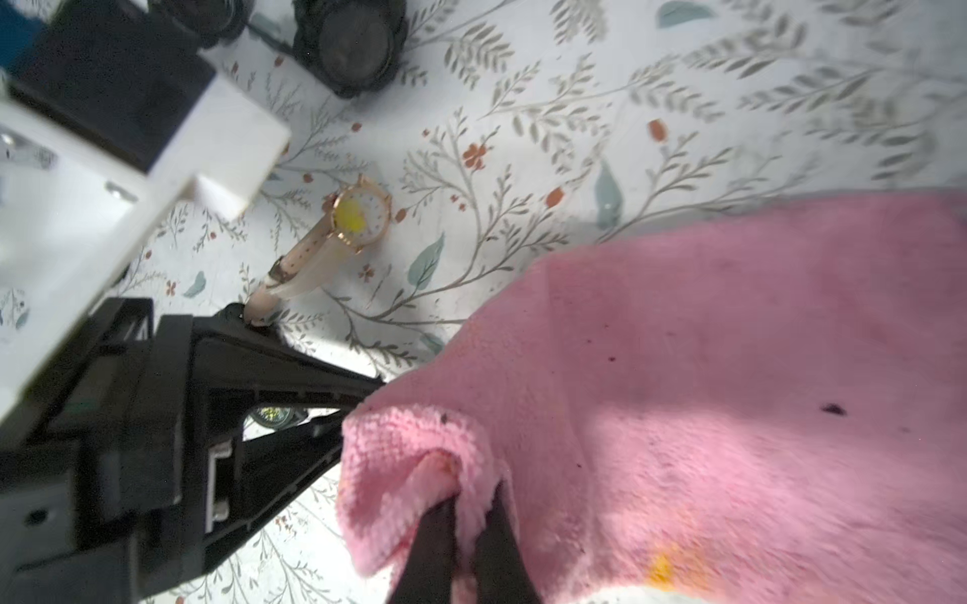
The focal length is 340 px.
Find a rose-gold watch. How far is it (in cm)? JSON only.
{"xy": [354, 225], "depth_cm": 18.2}
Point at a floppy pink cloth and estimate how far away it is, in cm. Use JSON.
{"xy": [636, 386], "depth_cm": 13.6}
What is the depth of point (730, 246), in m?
0.13
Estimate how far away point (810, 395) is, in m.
0.12
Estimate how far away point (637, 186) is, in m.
0.15
